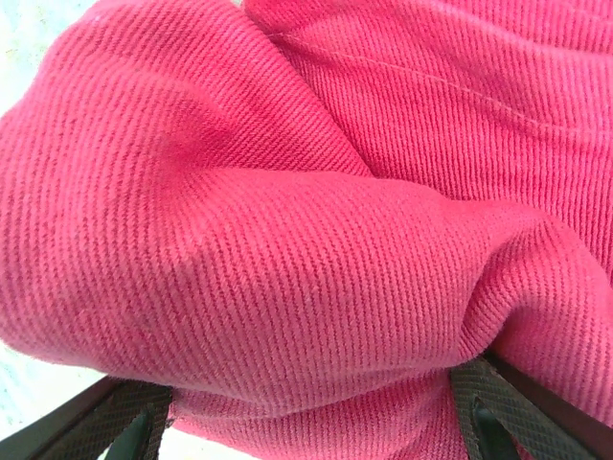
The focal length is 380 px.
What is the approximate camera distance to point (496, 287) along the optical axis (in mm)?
71

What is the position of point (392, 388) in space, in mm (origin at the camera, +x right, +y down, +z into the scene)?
(21, 37, 90)

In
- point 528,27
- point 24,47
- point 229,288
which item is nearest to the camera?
point 229,288

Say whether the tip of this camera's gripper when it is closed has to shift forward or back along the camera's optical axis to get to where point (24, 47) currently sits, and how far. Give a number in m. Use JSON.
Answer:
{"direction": "forward", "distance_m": 0.039}

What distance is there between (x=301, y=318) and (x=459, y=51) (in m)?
0.07

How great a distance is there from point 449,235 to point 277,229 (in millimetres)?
33

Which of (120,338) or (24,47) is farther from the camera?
(24,47)

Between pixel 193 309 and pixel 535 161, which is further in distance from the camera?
pixel 535 161

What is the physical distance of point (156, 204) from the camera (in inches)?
2.54

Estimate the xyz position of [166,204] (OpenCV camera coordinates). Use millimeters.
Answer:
(-24, -5, 65)

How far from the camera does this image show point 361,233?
6.8 centimetres

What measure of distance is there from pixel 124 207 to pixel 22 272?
20 millimetres

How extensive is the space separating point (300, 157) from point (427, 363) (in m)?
0.05

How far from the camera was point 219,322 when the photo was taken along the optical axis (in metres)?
0.07

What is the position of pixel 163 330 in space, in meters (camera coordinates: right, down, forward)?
(-0.025, 0.017, 0.065)

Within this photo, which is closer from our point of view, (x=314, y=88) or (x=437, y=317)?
(x=437, y=317)

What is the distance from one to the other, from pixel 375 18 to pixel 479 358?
84 millimetres

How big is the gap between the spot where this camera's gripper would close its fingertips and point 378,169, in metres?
0.05

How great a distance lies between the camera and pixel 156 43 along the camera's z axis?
74mm

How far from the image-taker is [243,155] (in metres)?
0.09

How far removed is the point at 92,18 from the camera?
7.0 centimetres

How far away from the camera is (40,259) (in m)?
0.06

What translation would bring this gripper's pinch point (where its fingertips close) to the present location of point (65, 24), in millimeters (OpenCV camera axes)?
(-84, -104, 31)

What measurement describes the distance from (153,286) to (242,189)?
2.3cm

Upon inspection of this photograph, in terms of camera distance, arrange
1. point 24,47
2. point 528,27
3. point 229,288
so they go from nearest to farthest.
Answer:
1. point 229,288
2. point 528,27
3. point 24,47

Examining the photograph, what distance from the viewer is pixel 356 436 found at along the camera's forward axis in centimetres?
9.0

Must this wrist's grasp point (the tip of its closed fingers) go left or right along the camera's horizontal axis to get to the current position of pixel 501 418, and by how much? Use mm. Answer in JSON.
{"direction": "right", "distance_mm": 36}
